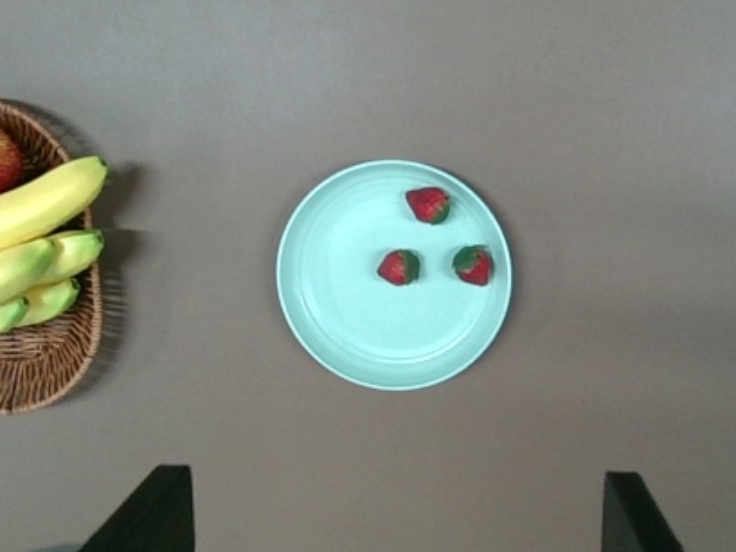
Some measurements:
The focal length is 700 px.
> fingertips—the red strawberry at pixel x=427, y=200 distance, in centimetres? Tell me briefly.
The red strawberry at pixel x=427, y=200 lies roughly 42.3 centimeters from the fingertips.
